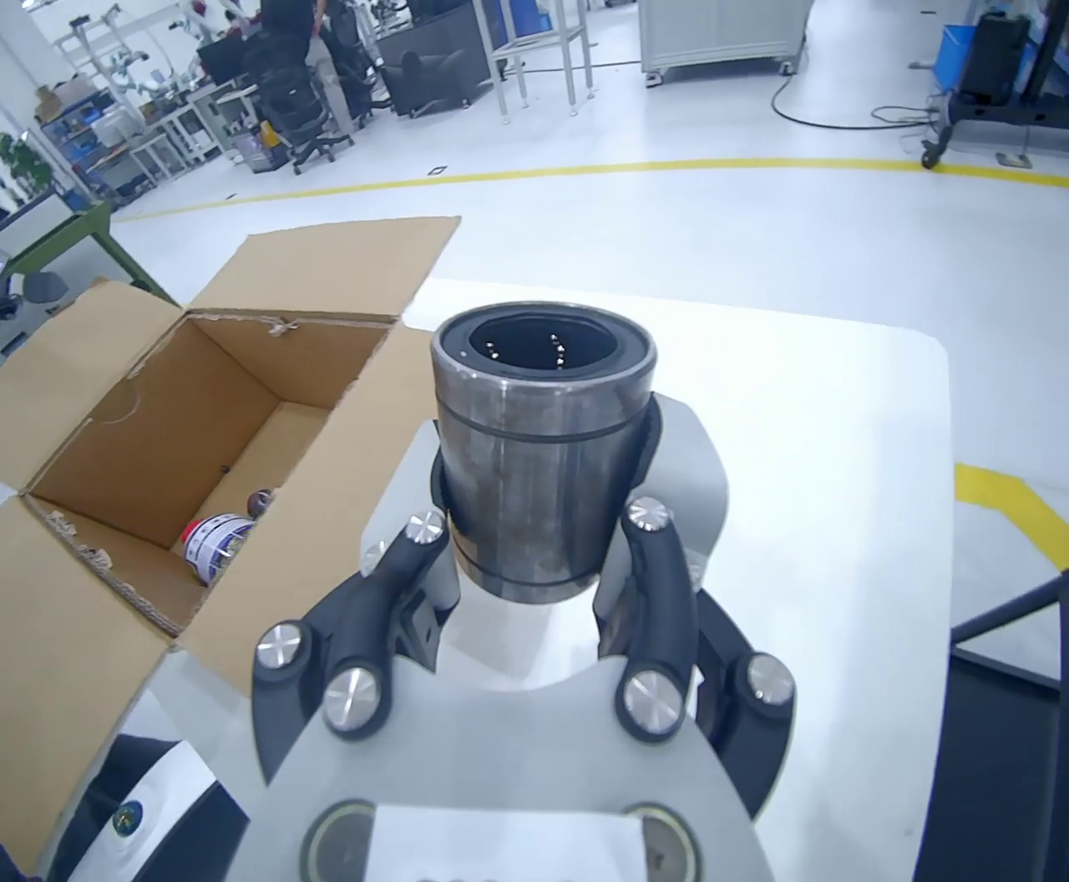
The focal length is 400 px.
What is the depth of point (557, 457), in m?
0.087
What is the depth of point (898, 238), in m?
1.295
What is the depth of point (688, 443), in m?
0.096
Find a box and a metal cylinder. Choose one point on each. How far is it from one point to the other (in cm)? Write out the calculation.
Box: at (143, 414), depth: about 39.3 cm
Metal cylinder: at (544, 390), depth: about 7.9 cm
Difference in the image plane: about 39.6 cm
Depth difference = 39.3 - 7.9 = 31.4 cm
Total distance = sqrt(difference in the image plane^2 + depth difference^2) = sqrt(39.6^2 + 31.4^2) = 50.5 cm
